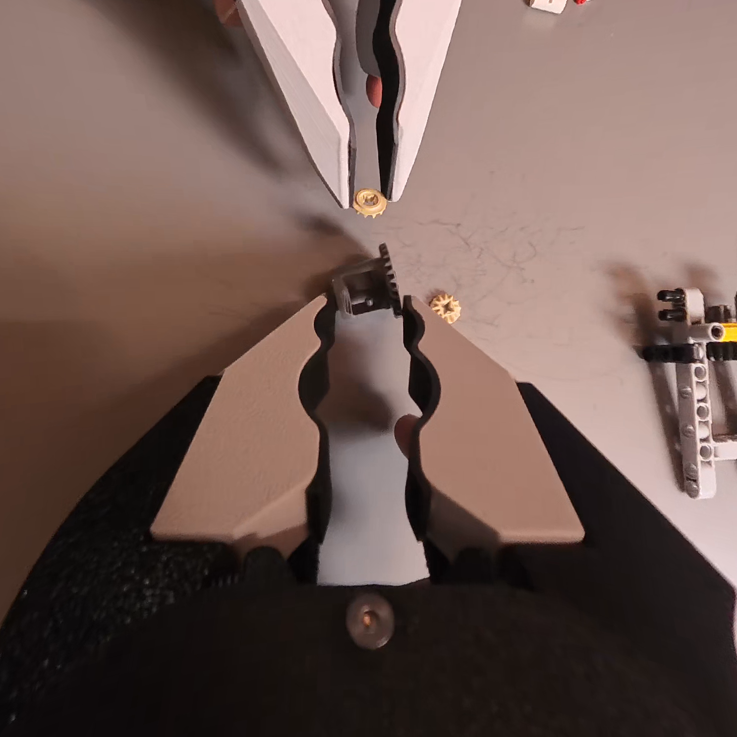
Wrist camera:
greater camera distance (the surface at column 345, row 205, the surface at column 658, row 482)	The surface at column 658, row 482
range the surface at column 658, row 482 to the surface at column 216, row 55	10 inches
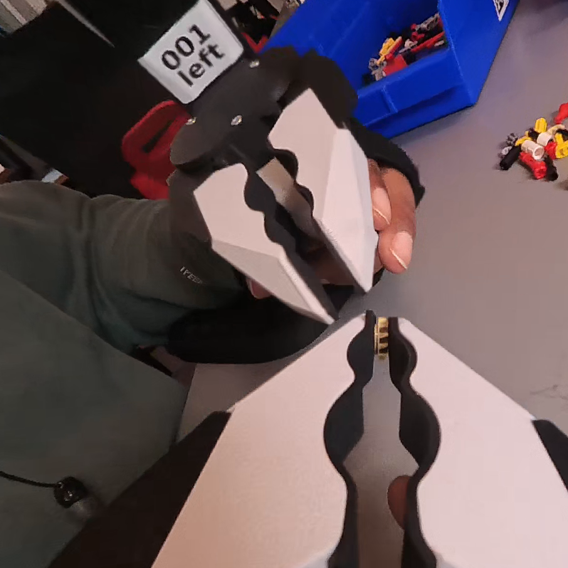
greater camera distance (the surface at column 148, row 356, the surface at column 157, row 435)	The surface at column 148, row 356
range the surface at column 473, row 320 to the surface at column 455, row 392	6 inches
